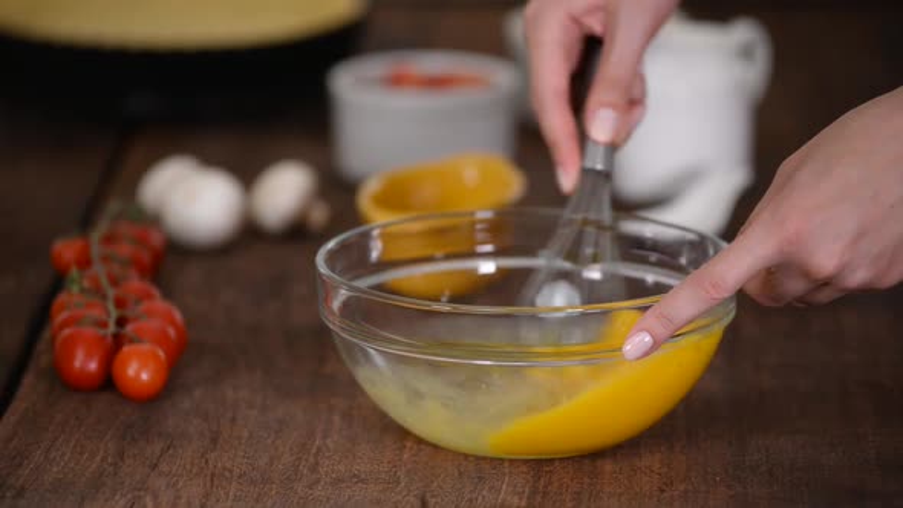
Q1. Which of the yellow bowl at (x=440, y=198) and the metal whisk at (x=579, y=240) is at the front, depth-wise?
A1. metal whisk

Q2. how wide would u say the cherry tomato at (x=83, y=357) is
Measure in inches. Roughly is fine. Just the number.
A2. 1

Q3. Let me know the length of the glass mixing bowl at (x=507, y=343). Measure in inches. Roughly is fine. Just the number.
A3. 7

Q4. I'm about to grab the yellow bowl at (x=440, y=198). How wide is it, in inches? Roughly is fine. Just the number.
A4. 4

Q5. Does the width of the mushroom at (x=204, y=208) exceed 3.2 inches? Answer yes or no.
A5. No.

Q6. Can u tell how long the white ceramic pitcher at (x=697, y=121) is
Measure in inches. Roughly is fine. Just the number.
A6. 5

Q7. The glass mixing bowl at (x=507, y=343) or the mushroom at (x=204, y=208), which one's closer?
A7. glass mixing bowl

